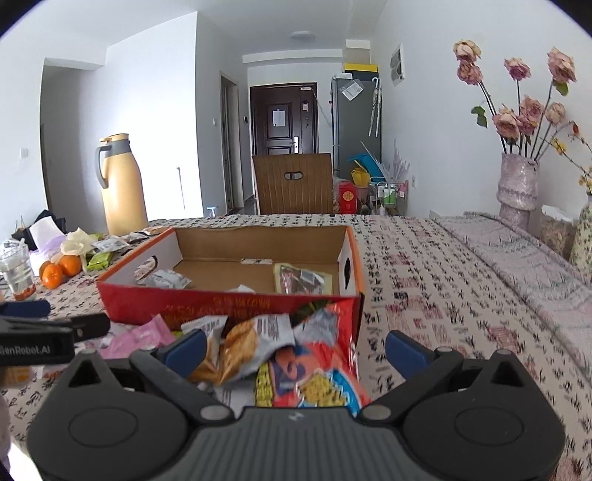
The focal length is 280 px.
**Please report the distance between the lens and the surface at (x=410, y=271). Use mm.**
446

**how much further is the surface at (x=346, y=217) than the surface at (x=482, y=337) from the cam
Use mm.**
499

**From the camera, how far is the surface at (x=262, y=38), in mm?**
2934

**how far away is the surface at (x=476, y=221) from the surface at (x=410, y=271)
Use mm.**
437

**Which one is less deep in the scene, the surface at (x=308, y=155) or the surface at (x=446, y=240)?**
surface at (x=446, y=240)

